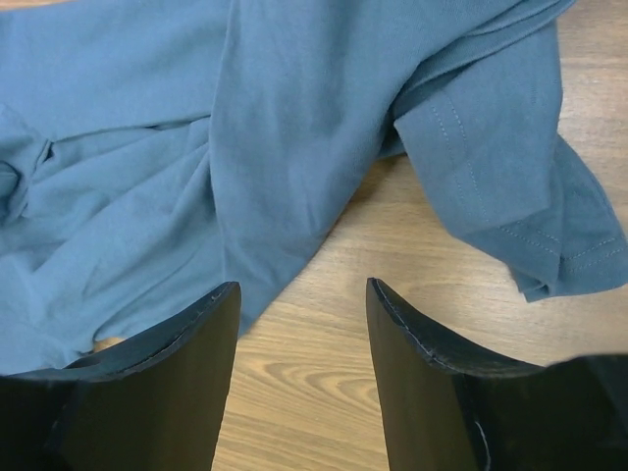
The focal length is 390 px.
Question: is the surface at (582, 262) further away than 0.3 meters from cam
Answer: Nope

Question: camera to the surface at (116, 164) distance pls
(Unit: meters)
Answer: Around 0.252 meters

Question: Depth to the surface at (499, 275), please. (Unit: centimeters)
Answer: Around 20.6 centimeters

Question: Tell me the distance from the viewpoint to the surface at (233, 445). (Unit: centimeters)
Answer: Around 29.7 centimeters

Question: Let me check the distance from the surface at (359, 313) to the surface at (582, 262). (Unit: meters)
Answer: Around 0.120 meters

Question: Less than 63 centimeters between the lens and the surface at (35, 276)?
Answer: Yep

